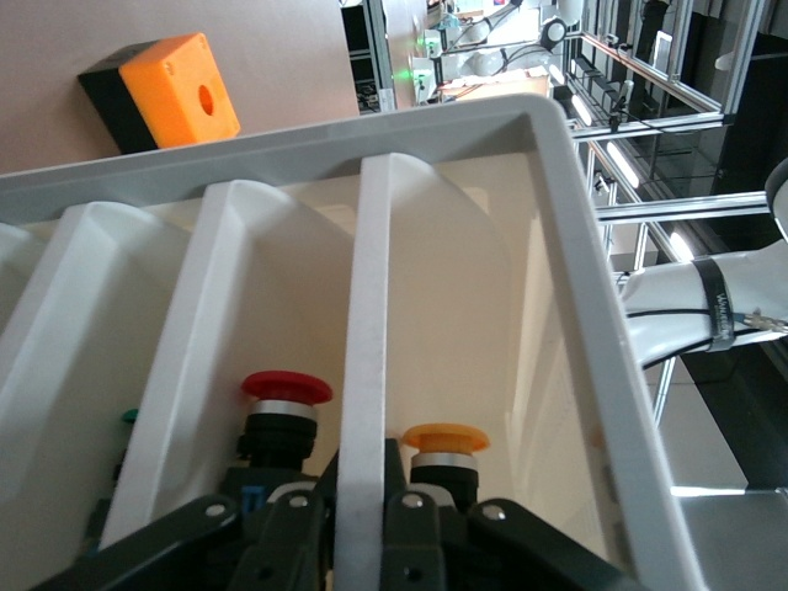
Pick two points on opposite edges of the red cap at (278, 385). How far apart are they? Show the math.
Real size: about 3.6 cm
Edges: (244, 381), (331, 392)
Apparent size = sqrt((331 - 244)^2 + (392 - 381)^2) = 88 px
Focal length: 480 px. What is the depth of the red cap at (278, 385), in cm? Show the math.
Distance from the camera = focal length * real size / apparent size = 480 * 3.6 / 88 = 19.6 cm
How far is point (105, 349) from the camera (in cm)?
21.2
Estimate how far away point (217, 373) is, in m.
0.177
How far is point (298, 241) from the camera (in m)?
0.221
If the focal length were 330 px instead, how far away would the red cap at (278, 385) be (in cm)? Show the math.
Distance from the camera = focal length * real size / apparent size = 330 * 3.6 / 88 = 13.5 cm
